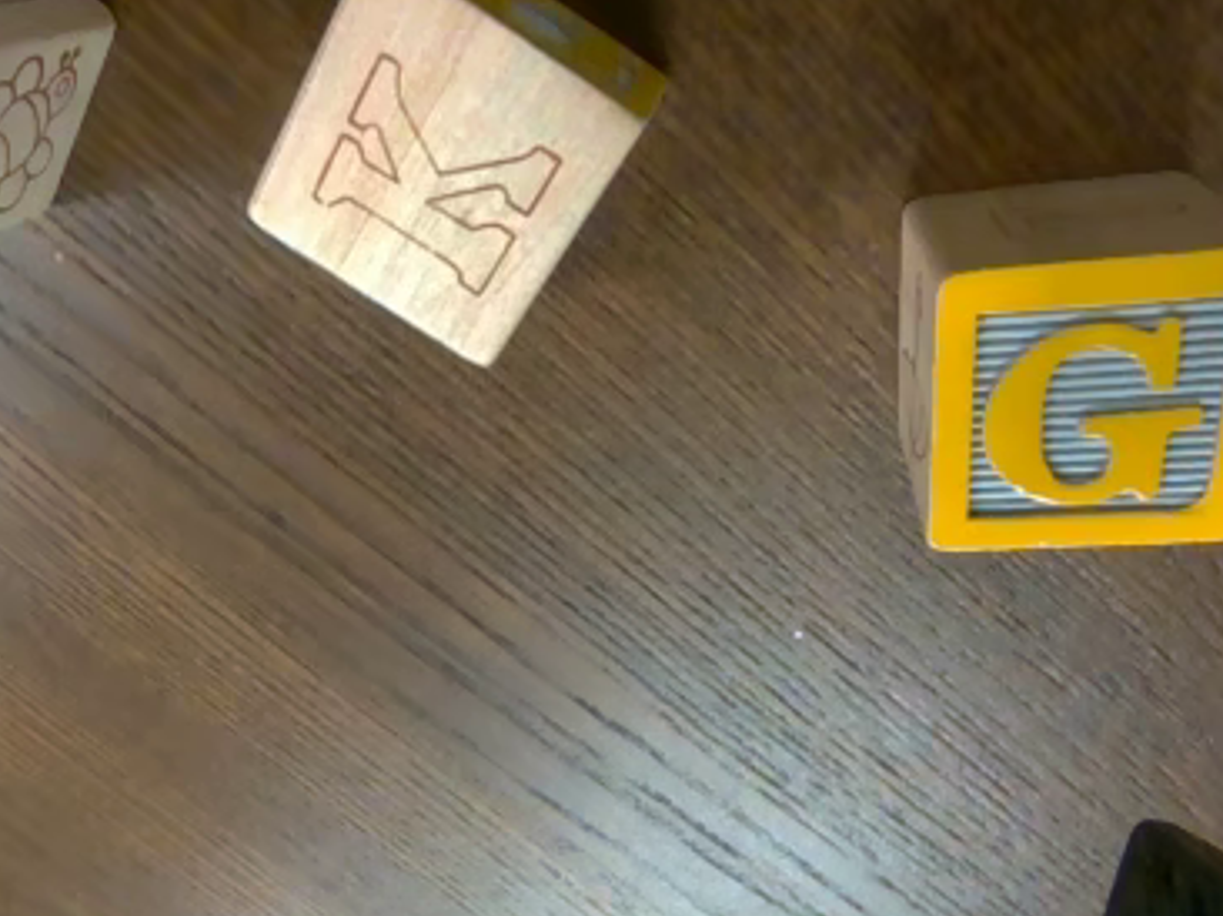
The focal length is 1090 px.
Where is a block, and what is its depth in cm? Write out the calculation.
Position in the image: (472, 111)
Endpoints: (319, 56), (580, 225)
Apparent size = √((580 − 319)² + (225 − 56)²) = 311 px
Physical size ≈ 3.0 cm
Depth = focal length × physical size / apparent size = 1090 × 3.0 / 311 = 10.5 cm
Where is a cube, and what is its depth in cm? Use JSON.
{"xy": [1101, 292], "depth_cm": 10.0}
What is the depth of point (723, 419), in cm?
14.4
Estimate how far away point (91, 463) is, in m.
0.168
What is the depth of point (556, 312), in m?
0.142
